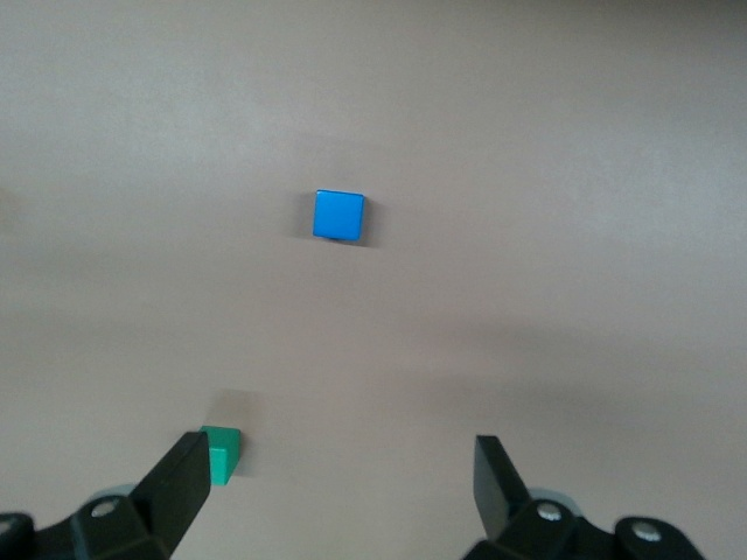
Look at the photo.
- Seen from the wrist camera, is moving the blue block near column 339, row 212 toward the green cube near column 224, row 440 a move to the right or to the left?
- left
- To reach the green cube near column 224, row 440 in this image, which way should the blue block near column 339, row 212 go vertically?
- down
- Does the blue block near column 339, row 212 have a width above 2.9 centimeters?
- yes
